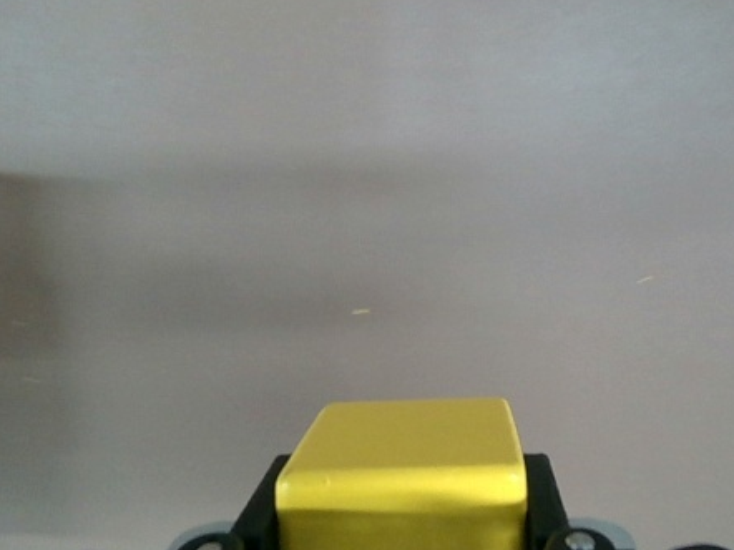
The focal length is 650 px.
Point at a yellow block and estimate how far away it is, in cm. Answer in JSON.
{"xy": [401, 495], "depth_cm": 12.5}
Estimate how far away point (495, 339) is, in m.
0.561
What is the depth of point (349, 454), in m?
0.135
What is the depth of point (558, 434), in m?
0.578
